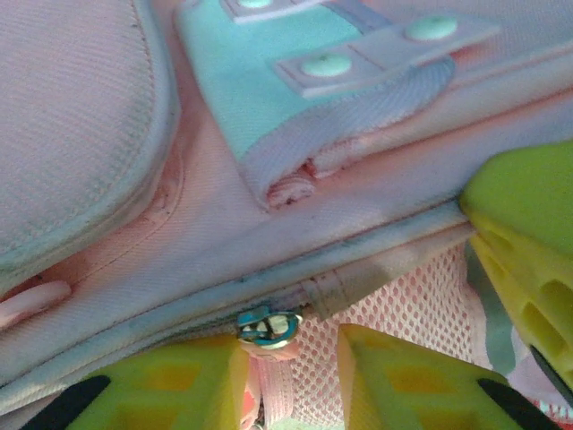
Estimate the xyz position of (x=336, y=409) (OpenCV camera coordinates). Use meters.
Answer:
(0.014, 0.055, 0.098)

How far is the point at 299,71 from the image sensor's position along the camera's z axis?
0.306ft

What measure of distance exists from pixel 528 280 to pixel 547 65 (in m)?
0.06

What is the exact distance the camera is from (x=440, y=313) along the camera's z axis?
0.334 ft

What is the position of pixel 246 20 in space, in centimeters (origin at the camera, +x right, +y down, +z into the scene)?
(-1.4, -6.7, 11.9)

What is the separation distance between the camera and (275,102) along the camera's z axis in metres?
0.09

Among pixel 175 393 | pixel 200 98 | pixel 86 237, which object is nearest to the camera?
pixel 175 393

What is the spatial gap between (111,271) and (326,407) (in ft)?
0.22

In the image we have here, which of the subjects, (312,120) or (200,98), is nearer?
(312,120)

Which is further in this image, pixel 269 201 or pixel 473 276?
pixel 473 276

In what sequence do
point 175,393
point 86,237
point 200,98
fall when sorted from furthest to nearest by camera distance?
point 200,98 → point 86,237 → point 175,393

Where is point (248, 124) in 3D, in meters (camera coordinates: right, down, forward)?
(-0.009, -0.021, 0.083)

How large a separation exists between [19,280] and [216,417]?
0.06m

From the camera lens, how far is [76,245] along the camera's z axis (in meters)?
0.08

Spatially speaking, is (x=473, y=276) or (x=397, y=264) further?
(x=473, y=276)

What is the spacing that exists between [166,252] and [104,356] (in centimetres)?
2.6

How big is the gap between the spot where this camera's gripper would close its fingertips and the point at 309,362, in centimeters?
0.7

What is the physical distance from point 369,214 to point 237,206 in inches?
1.17

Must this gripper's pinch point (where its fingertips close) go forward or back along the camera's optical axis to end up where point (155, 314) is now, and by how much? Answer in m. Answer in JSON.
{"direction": "back", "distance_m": 0.021}

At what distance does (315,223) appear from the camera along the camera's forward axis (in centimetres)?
7.5

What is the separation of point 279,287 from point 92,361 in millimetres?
44

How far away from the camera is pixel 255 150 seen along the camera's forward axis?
0.08 meters

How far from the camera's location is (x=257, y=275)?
0.241 ft

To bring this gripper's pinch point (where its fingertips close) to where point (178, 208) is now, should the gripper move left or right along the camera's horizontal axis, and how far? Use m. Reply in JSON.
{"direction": "left", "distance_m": 0.027}

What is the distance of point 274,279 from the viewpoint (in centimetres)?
7.3

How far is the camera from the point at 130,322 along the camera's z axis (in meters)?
0.07

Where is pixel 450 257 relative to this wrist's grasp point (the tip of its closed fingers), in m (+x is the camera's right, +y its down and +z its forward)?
(0.046, -0.022, 0.006)
